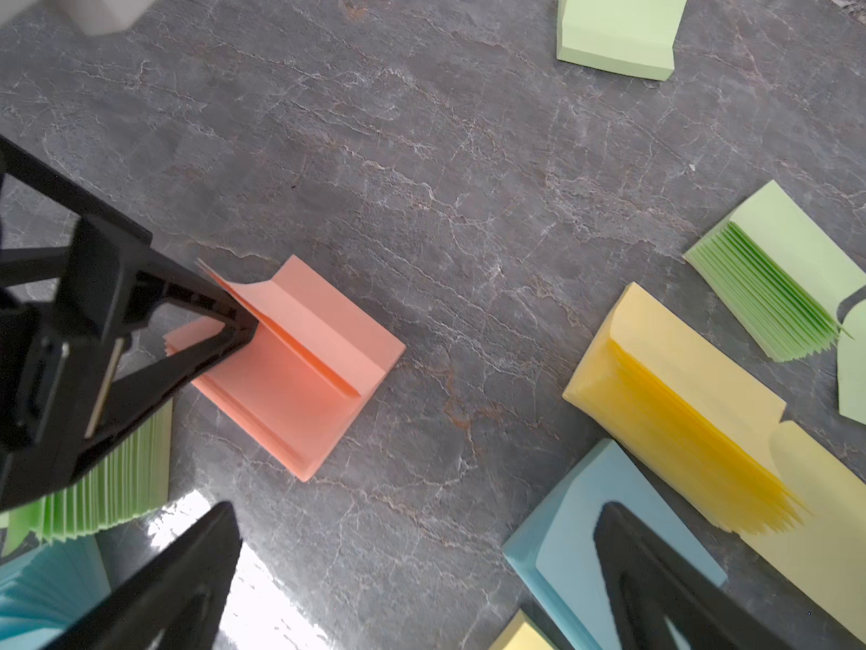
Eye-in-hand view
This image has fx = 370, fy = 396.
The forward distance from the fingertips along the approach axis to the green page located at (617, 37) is 24.2 centimetres.
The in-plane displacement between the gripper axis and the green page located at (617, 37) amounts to 13.5 centimetres to the right and 13.5 centimetres up.
